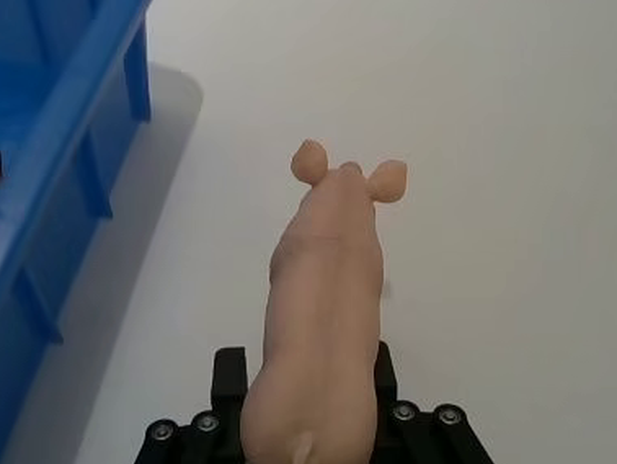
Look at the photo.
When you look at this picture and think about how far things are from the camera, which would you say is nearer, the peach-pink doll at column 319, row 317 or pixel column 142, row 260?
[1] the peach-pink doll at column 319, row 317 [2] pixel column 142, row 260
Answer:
[1]
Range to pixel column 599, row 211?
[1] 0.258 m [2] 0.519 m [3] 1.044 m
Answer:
[1]
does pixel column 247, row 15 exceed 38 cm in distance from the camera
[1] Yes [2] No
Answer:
[2]
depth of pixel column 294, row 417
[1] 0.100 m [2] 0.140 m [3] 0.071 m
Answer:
[2]
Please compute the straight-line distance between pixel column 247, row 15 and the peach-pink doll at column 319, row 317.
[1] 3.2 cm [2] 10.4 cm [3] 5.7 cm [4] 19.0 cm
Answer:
[4]
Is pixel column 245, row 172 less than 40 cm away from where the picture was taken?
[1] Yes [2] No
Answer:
[1]
